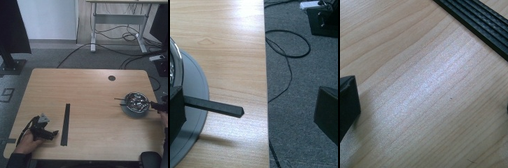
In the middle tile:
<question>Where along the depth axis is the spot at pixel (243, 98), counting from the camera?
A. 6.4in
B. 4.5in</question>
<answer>A</answer>
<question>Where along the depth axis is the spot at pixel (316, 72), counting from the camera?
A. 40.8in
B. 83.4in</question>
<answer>A</answer>
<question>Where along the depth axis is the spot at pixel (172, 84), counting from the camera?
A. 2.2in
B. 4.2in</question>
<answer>B</answer>
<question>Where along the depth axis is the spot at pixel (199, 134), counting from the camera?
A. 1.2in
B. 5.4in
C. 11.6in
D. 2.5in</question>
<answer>B</answer>
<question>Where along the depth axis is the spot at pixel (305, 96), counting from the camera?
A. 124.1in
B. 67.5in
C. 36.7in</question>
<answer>C</answer>
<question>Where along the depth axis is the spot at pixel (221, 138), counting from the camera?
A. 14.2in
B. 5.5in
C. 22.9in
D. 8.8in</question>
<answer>B</answer>
